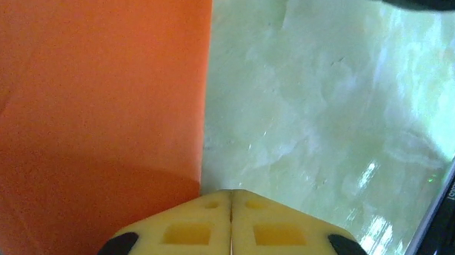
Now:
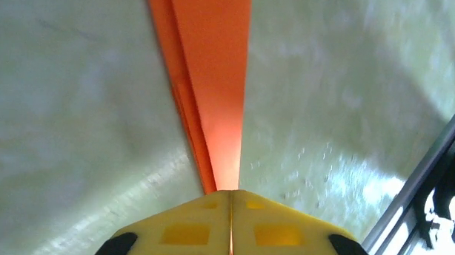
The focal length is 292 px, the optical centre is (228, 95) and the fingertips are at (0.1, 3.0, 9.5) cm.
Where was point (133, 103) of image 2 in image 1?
out of view
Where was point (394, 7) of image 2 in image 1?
[408, 47]
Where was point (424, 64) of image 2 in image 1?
[434, 107]
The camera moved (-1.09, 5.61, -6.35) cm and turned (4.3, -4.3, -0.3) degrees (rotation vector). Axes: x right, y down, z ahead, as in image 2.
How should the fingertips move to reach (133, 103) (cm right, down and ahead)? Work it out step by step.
In image 1: out of view, so can't triangulate
Depth ≈ 12.1 cm
Right of the camera = (x - centre x) · depth / focal length = (133 - 228) · 12.1 / 292 = -3.9 cm
Down from the camera = (y - centre y) · depth / focal length = (103 - 95) · 12.1 / 292 = 0.3 cm
Offset = (right, down, depth) - fingertips = (-3.9, 0.3, 12.1) - (0.1, 3.0, 9.5) = (-4.0, -2.7, 2.6) cm
Between the fingers? no
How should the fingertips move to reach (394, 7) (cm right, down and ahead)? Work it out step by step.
In image 1: (408, 47)
Lens distortion: small
With the camera's turn undone = (408, 47) rotated by (-4.3, 4.3, 0.3) degrees = (438, 68)
Parallax in y = 68 - 7 = 61 px
Pixels from centre = 68 - 95 = -27 px
Depth = (focal length · move down - pixels from centre · move ahead) / parallax = (292 · 5.61 - (-27) · (-6.35)) / 61 = (1638.12 - 171.45) / 61 = 1466.67 / 61 = 24.0 cm
Right of the camera ≈ 13.8 cm
Down from the camera ≈ -7.4 cm
Offset = (right, down, depth) - fingertips = (13.8, -7.4, 24.0) - (0.1, 3.0, 9.5) = (13.7, -10.4, 14.5) cm
Between the fingers? no
